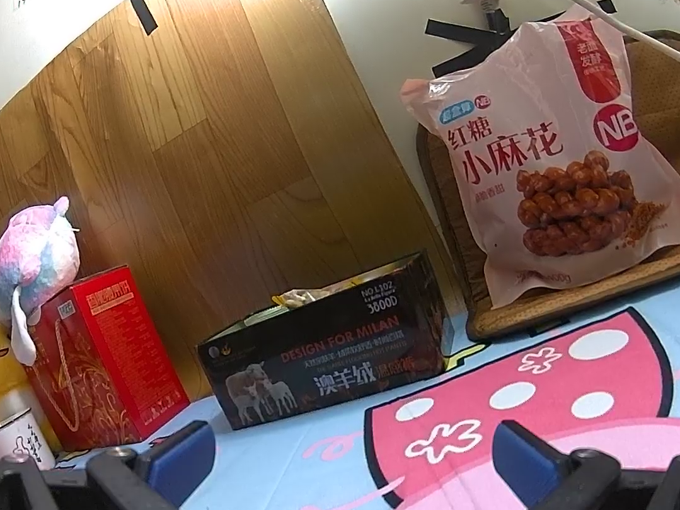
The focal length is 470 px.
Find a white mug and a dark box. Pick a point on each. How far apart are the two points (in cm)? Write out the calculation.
White mug: pixel (17, 438), depth: about 46.1 cm
Dark box: pixel (379, 333), depth: about 34.0 cm
Difference in the image plane: about 45.3 cm
Depth difference = 46.1 - 34.0 = 12.1 cm
Straight-line distance = sqrt(difference in the image plane^2 + depth difference^2) = sqrt(45.3^2 + 12.1^2) = 46.9 cm
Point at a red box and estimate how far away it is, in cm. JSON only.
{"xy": [102, 376], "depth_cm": 46.8}
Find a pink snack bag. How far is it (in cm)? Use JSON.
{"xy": [568, 196], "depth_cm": 34.4}
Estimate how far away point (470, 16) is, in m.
0.406
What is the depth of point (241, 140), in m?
0.475
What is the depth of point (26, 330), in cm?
49.6
